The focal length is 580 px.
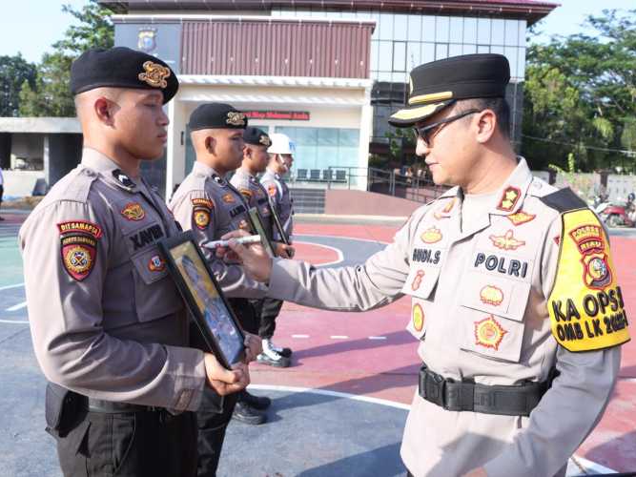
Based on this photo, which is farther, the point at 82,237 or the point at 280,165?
the point at 280,165

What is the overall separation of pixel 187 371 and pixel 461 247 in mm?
1008

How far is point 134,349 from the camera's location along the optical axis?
1.80 meters

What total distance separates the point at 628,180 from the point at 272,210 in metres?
28.4

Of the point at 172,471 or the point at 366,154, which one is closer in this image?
the point at 172,471

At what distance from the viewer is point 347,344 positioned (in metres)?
6.21

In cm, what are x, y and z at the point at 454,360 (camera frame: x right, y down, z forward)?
(45, 40, 192)

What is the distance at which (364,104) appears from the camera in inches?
1035

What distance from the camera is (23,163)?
31.8 metres

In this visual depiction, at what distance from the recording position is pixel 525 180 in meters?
2.01

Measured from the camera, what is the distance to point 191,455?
2248 mm

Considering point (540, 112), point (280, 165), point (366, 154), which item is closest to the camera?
point (280, 165)

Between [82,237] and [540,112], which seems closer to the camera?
[82,237]

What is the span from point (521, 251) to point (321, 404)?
307 centimetres

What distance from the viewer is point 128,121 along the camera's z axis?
201 cm

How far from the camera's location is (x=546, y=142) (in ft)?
114

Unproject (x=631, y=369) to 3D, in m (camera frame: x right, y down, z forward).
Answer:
(3.01, 1.26, 5.62)

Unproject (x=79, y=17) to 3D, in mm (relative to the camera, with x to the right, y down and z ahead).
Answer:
(-15198, -14073, 36908)

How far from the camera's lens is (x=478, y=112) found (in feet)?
6.54

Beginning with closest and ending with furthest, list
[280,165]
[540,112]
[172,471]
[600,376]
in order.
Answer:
[600,376] → [172,471] → [280,165] → [540,112]

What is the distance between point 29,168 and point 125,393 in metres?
33.7

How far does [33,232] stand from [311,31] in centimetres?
2662

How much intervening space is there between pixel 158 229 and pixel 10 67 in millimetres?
90677
